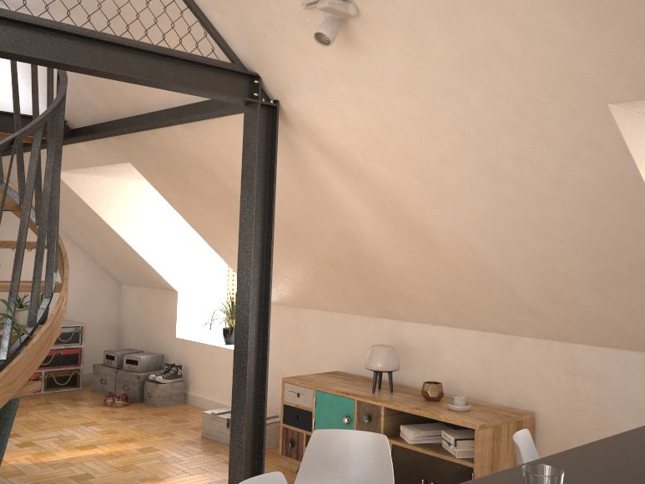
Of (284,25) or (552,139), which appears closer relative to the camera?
(552,139)

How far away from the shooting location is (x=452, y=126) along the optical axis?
3.41 meters

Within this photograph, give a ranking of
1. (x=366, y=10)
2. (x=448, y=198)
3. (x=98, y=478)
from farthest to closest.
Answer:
1. (x=98, y=478)
2. (x=448, y=198)
3. (x=366, y=10)

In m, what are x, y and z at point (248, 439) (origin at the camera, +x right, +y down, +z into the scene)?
(-0.39, 1.04, 3.98)

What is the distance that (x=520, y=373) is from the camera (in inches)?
182

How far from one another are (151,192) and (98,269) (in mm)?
1515

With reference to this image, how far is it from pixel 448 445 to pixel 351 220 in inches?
57.5

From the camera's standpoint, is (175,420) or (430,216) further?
(175,420)

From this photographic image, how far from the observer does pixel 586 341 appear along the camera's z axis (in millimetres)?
4277

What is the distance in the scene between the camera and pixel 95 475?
5132 millimetres

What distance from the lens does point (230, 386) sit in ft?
22.8

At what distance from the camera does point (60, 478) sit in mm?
5046

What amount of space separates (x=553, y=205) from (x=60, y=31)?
2.37m

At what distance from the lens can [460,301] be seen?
4697 millimetres

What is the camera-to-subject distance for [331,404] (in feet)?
16.6

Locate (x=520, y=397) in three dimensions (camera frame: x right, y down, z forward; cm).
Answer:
(124, 97, 463)

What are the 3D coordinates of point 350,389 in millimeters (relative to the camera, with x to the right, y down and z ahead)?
(196, 1004, 5089)

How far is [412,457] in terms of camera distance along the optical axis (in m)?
4.50

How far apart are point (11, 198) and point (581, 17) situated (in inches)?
146

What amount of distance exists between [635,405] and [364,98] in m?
2.27

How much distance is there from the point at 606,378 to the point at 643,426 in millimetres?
1269

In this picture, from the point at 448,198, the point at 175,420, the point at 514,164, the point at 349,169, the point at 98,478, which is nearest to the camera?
the point at 514,164

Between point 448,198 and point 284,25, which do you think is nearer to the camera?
point 284,25
